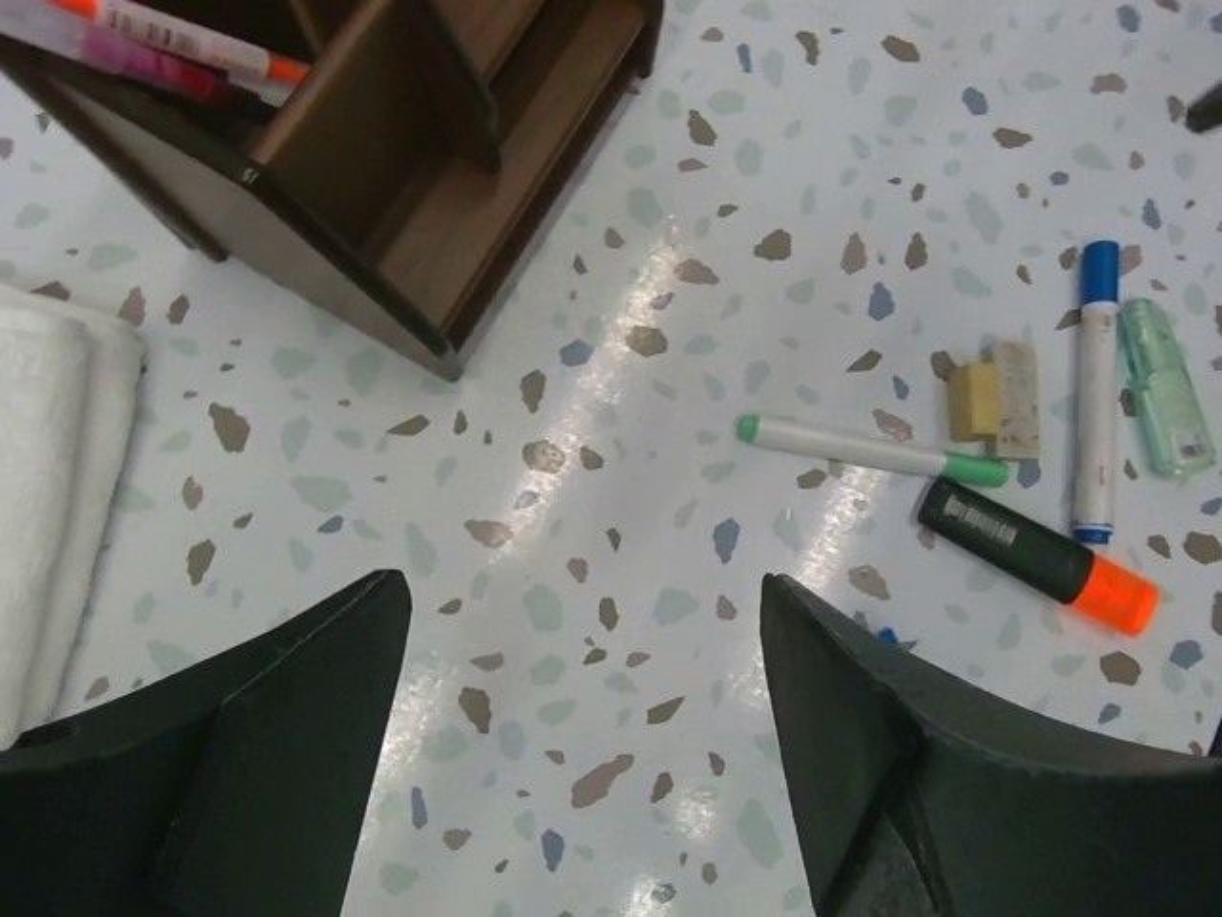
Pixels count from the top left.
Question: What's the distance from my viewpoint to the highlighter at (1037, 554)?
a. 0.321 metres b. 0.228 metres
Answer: a

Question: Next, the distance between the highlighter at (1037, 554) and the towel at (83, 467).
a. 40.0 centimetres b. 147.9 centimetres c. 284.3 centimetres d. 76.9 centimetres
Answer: a

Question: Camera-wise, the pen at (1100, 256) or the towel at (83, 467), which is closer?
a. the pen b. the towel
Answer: b

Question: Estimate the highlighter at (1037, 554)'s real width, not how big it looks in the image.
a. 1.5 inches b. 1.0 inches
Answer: b

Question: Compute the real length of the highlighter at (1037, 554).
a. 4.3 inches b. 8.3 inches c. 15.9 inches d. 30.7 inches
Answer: a

